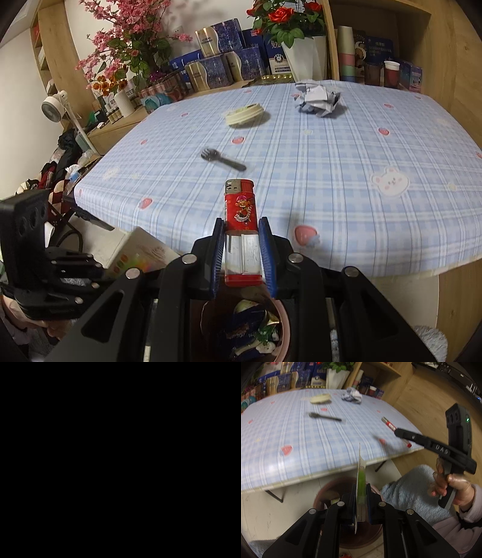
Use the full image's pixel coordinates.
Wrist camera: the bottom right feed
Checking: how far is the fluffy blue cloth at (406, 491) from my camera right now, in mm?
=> It's about 296 mm away.
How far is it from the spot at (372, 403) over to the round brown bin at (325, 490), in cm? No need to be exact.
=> About 54 cm, straight-line.
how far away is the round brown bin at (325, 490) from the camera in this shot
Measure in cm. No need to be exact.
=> Maybe 28 cm.
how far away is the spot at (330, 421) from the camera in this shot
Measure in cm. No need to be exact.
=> It's roughly 24 cm from the lens.
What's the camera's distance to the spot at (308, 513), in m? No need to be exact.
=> The depth is 0.06 m.
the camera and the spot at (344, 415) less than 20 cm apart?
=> No.
